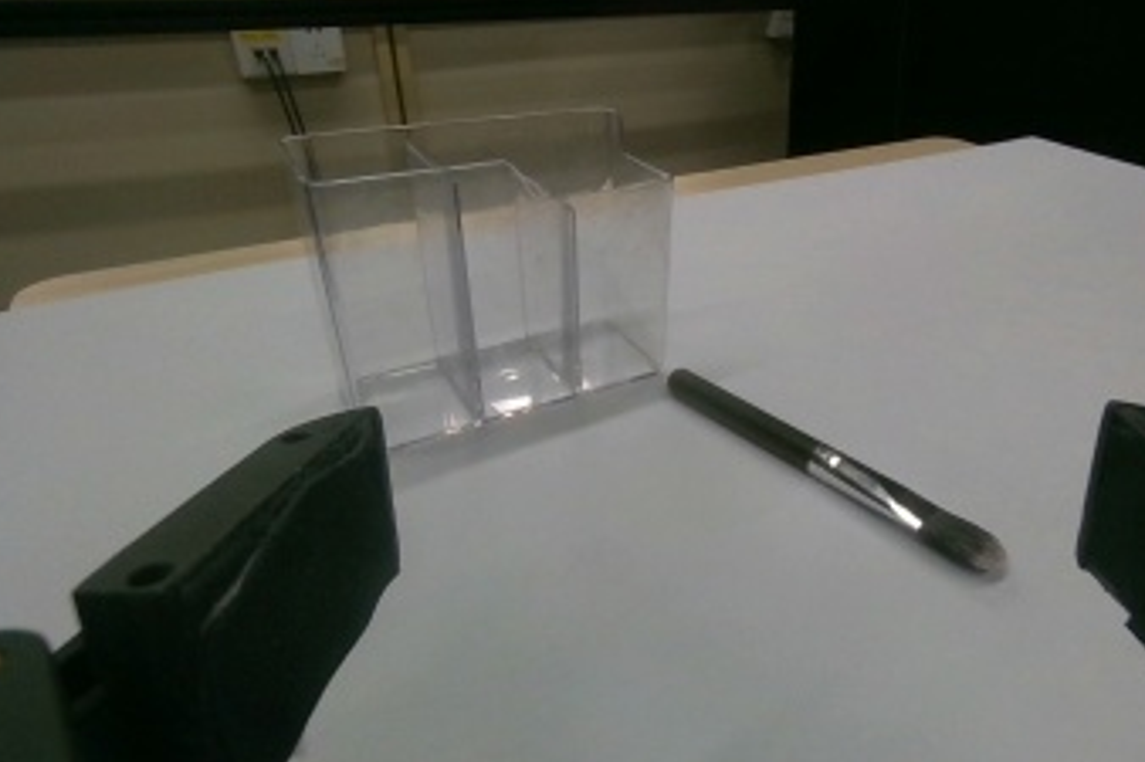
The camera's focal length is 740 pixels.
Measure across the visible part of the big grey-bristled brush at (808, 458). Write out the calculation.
Real span ≈ 14.0 cm
Endpoints: (669, 383), (1006, 566)
Apparent span = √((1006 − 669)² + (566 − 383)²) = 383 px
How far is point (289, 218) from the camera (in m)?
1.370
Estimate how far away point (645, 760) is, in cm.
17.6
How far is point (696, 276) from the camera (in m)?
0.410
